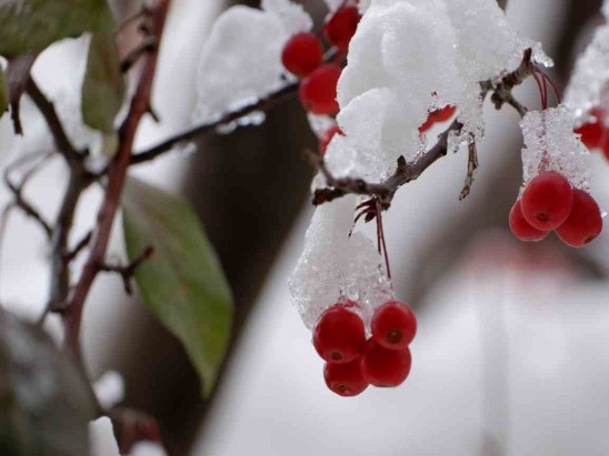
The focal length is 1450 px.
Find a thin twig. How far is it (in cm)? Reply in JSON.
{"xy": [469, 170], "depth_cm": 25.5}
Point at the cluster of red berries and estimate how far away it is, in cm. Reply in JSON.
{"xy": [362, 351], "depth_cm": 27.8}
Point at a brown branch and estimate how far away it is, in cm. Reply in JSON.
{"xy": [426, 158], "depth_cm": 24.6}
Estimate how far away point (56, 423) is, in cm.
20.1
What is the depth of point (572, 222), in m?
0.274
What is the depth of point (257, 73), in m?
0.391
